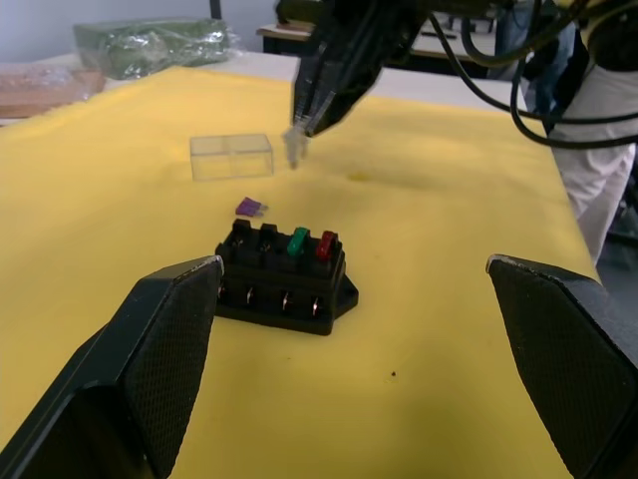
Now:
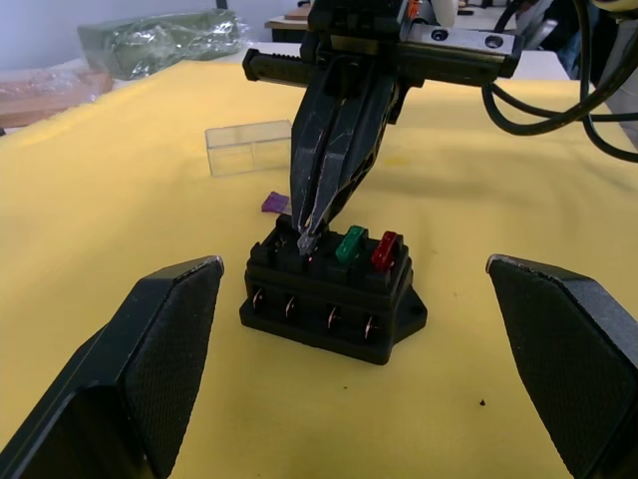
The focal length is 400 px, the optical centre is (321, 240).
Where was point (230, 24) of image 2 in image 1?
[222, 34]
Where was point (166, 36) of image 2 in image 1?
[160, 42]
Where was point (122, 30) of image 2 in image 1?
[117, 33]
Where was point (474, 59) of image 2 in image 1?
moved
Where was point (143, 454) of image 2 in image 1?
on the gripper
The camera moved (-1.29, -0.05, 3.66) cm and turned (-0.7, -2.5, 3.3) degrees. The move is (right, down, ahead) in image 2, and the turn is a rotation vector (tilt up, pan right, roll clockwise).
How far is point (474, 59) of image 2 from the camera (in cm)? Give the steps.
Same point in image 1: it moved, so can't triangulate
Depth ≈ 15.7 cm
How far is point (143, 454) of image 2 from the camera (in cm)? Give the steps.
Same point in image 1: it moves with the camera, so can't triangulate
Depth ≈ 6.5 cm
